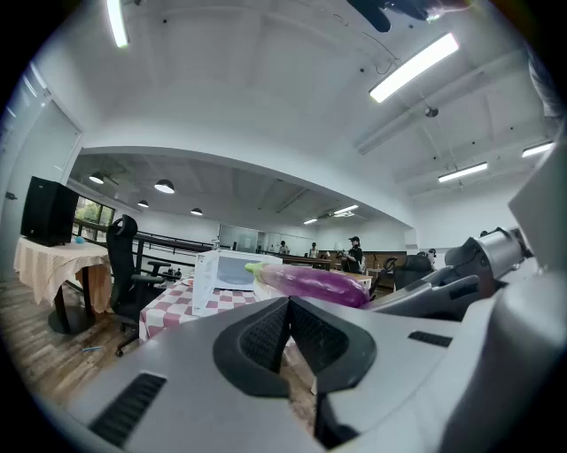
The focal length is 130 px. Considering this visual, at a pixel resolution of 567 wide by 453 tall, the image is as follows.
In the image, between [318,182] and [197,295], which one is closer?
[197,295]

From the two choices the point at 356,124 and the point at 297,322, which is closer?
the point at 297,322

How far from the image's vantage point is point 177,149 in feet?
4.38

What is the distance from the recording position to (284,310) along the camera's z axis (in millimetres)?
95

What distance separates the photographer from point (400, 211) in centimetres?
297.4

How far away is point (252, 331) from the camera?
61 mm

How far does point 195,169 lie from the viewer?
10.747 ft

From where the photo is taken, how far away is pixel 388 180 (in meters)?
2.90

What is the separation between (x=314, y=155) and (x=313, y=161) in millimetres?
153

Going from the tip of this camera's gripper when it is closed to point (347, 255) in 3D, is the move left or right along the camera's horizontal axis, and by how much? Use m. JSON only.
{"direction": "right", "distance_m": 1.364}

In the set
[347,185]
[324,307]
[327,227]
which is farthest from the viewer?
[327,227]

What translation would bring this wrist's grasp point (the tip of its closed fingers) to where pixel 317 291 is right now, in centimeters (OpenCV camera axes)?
(2.6, 1.4, 2.3)

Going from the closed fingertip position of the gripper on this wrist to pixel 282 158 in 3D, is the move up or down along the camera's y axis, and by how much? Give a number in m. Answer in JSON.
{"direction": "up", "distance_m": 1.087}

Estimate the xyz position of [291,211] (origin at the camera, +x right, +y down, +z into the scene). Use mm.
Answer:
(240, -712, 5484)

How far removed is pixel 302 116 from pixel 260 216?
394.3cm

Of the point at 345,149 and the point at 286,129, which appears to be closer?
the point at 286,129

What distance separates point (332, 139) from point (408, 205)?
3.27m

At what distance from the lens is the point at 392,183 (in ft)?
9.69

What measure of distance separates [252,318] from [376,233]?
550.9cm

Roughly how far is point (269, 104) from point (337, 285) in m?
2.82

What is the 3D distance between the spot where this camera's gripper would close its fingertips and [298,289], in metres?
0.03

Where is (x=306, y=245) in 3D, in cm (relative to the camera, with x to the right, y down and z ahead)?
(88.2, 70.8, 534.8)

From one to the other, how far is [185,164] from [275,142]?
2.91 metres

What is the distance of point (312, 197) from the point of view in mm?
4351

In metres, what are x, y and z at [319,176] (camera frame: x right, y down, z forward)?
(0.554, -0.842, 2.056)

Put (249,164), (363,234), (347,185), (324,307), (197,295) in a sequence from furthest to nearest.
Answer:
(363,234), (347,185), (249,164), (197,295), (324,307)

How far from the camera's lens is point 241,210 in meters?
5.17
